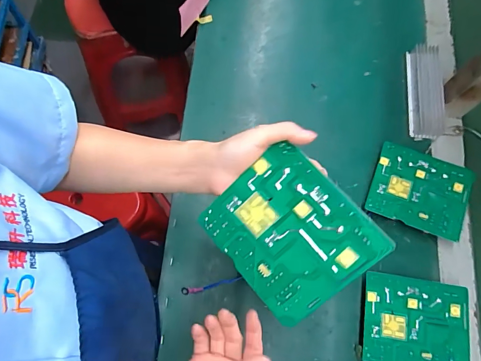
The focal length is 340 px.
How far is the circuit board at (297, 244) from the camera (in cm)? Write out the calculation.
Endpoints: (237, 178), (343, 288)
True size ≈ 13.5 cm
Size in pixels = √((343 - 237)² + (288 - 178)²) = 153 px
Distance = focal length × true size / size in pixels = 340 × 13.5 / 153 = 30.0 cm
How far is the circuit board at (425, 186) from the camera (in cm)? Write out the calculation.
Endpoints: (373, 175), (467, 209)
True size ≈ 14.4 cm
Size in pixels = √((467 - 373)² + (209 - 175)²) = 100 px
Distance = focal length × true size / size in pixels = 340 × 14.4 / 100 = 49.0 cm
